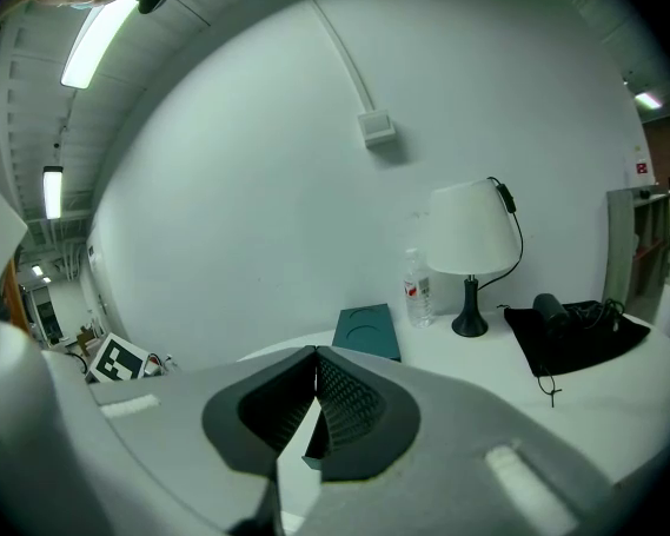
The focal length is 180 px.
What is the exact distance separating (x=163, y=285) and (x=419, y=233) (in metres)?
1.371

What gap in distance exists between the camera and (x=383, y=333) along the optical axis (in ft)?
1.349

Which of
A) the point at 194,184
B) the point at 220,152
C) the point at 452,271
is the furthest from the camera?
the point at 194,184

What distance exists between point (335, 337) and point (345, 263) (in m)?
0.222

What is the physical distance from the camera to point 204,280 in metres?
0.710

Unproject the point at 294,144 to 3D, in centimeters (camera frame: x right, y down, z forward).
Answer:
(-12.2, -39.3, 48.3)

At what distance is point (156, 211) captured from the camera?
2.282 feet

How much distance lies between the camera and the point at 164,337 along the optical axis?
39.39 inches

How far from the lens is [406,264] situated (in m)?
0.482

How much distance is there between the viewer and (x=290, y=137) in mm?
479

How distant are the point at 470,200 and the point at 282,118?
0.596 meters

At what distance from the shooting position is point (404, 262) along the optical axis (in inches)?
20.10

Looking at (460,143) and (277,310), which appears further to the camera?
(277,310)

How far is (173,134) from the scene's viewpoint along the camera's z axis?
555 mm

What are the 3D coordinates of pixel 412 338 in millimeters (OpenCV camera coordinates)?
(216, 195, 462)

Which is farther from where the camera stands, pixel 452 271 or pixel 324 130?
pixel 324 130

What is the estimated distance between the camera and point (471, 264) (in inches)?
11.62

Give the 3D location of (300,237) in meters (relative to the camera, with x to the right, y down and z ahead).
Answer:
(-0.109, -0.099, 0.558)

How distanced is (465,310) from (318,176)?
0.559 metres

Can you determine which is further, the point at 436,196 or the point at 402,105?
the point at 402,105

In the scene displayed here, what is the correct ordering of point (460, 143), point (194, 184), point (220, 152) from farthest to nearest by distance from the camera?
point (194, 184) → point (220, 152) → point (460, 143)

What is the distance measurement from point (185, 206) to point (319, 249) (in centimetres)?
68.5

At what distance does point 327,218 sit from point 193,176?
0.652 meters
